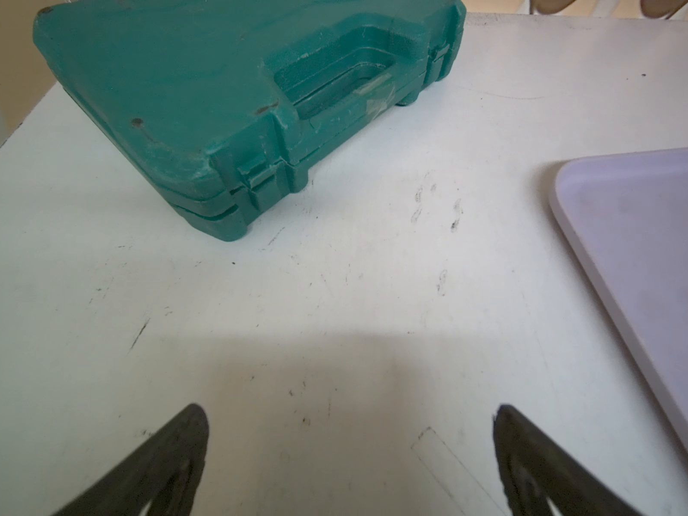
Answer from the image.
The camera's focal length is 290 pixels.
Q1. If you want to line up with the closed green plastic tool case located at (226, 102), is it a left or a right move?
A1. left

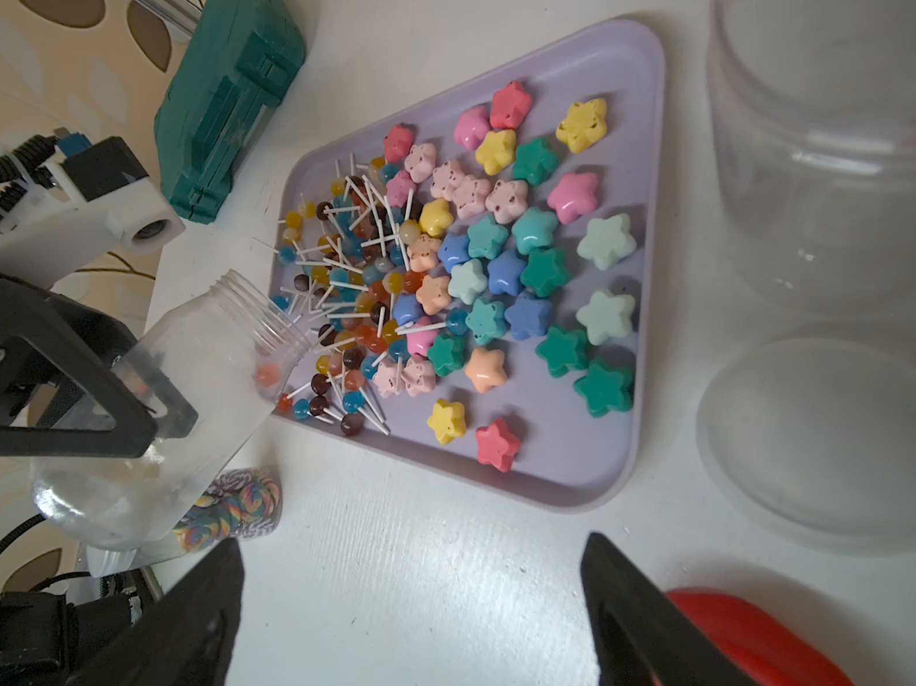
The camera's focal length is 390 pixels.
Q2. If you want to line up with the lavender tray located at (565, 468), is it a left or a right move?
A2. right

